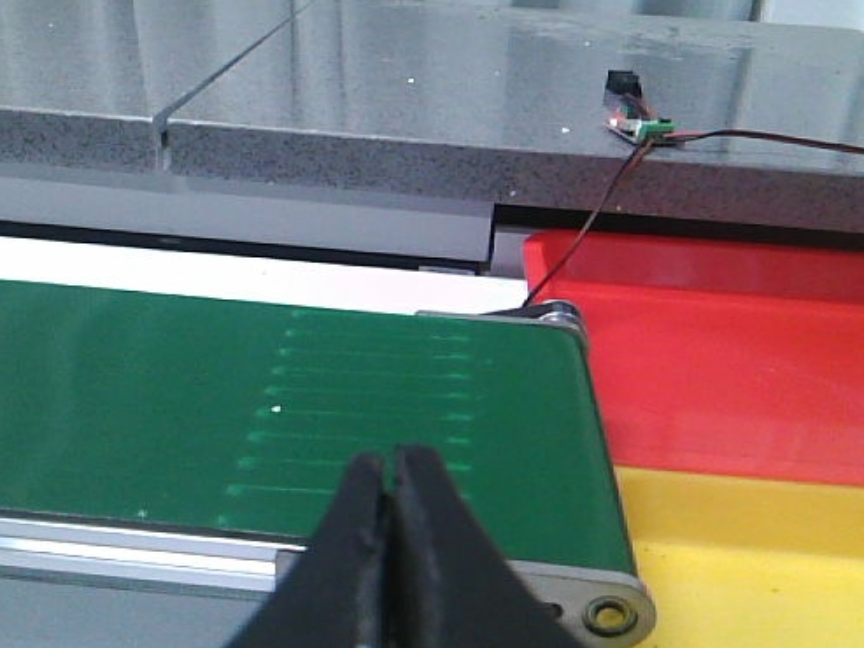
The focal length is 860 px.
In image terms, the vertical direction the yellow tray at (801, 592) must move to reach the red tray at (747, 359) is up.
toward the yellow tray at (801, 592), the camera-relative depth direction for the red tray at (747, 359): closer
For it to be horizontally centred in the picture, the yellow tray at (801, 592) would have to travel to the left.
